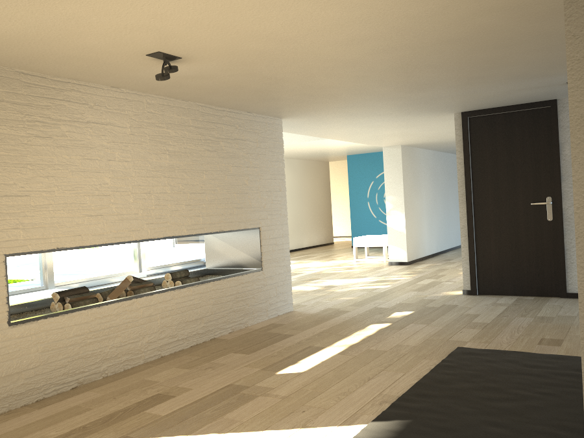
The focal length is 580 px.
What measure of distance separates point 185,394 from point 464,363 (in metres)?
1.73

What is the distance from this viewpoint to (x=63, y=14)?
249 cm

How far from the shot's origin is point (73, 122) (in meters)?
3.64

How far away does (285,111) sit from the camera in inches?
213

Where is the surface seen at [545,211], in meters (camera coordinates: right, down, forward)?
(2.53, -0.08, 5.81)

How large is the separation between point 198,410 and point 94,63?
6.72 ft

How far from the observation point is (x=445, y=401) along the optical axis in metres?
2.96

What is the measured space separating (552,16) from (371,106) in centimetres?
252

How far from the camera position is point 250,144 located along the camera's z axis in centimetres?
534

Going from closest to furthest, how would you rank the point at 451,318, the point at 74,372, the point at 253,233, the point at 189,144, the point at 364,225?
1. the point at 74,372
2. the point at 189,144
3. the point at 451,318
4. the point at 253,233
5. the point at 364,225

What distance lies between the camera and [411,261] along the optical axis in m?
9.50

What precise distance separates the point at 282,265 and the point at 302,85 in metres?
2.05

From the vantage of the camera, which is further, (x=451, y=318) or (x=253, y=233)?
(x=253, y=233)

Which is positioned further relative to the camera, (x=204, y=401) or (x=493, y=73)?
(x=493, y=73)

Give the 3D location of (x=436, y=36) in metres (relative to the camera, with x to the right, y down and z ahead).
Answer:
(0.80, -1.02, 3.22)

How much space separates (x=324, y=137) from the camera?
7.64 m

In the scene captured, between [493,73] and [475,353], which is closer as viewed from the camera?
[475,353]

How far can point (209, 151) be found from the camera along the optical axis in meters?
4.81

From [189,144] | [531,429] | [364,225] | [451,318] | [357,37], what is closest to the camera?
[531,429]

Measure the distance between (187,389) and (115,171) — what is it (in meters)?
1.55

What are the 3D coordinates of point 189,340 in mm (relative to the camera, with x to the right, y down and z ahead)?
(-806, 961, 4517)

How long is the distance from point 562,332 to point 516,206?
190cm

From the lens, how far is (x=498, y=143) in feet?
19.7
